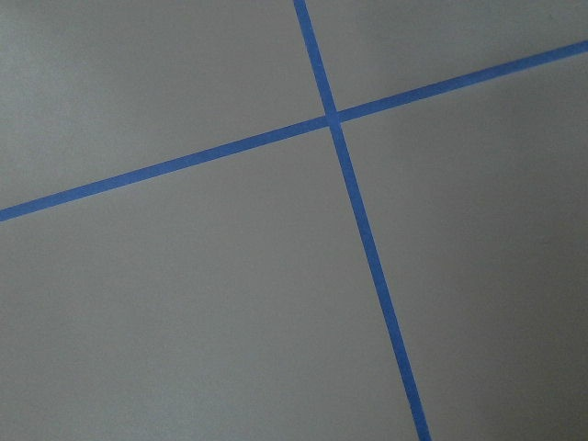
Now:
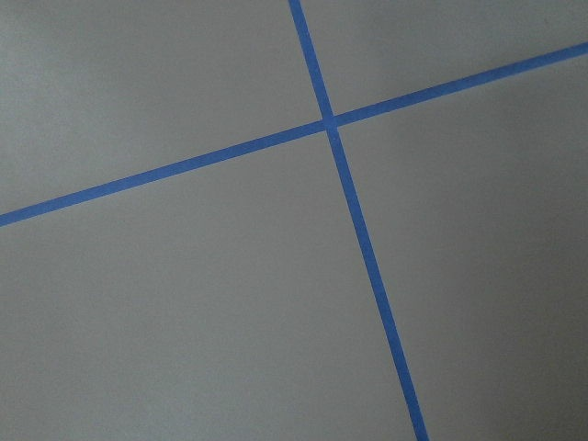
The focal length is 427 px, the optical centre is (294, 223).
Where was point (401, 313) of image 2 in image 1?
[404, 310]
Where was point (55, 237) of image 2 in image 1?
[56, 232]
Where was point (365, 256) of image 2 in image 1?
[367, 253]
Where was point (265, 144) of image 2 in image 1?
[267, 140]
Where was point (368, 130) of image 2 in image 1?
[372, 125]
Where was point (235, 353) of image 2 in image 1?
[237, 349]
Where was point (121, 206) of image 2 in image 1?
[123, 201]
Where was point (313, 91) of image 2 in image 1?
[317, 86]
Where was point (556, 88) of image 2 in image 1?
[561, 85]
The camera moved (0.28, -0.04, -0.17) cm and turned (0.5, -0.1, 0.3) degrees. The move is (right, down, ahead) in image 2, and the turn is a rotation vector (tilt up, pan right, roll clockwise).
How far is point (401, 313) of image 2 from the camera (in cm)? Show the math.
In image 1: (404, 310)
Lens distortion: small
With the camera's turn undone = (404, 310) rotated by (-0.5, 0.1, -0.3) degrees = (405, 313)
Shift in x = 405 − 401 = 4 px, too small to triangulate
Depth ≈ 37.5 cm
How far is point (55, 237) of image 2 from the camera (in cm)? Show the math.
In image 1: (56, 232)
Lens distortion: small
With the camera's turn undone = (56, 232) rotated by (-0.5, 0.1, -0.3) degrees = (57, 237)
Shift in x = 57 − 55 = 2 px, too small to triangulate
Depth ≈ 38.4 cm
